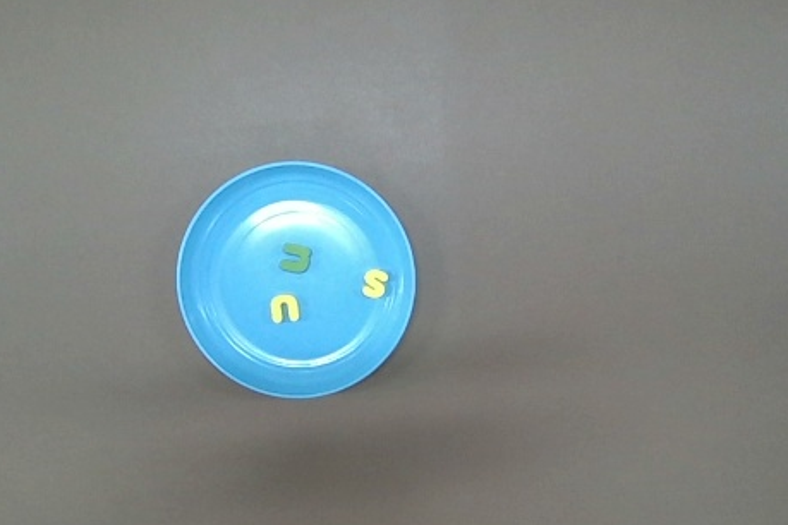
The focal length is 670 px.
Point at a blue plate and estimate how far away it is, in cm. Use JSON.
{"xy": [297, 277], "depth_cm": 57.0}
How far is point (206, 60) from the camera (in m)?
0.55
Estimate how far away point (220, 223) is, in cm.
55.6
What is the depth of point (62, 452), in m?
0.59
